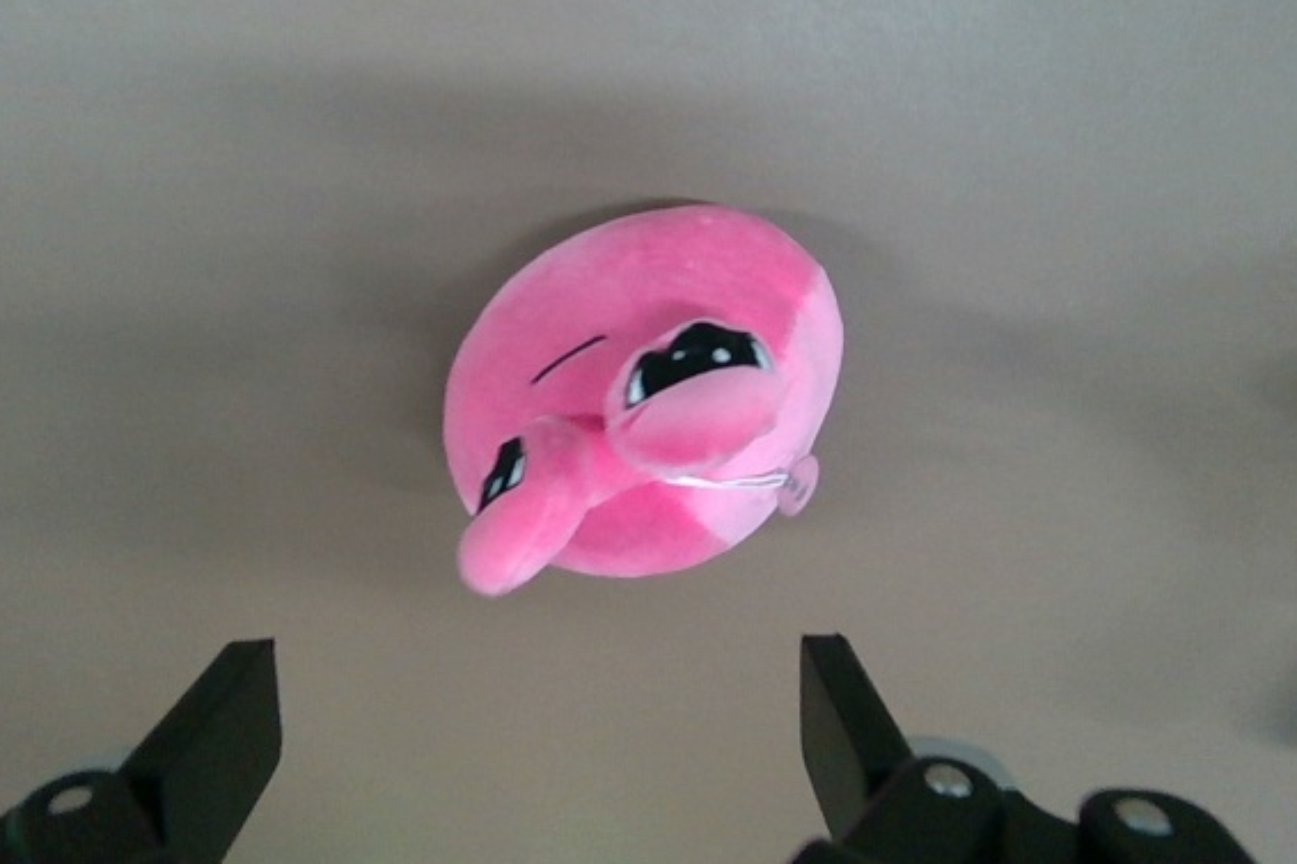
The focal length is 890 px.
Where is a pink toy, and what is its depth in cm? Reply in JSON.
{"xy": [642, 386], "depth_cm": 29.0}
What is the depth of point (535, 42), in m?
0.426
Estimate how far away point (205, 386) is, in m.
0.503
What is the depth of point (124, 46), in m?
0.449
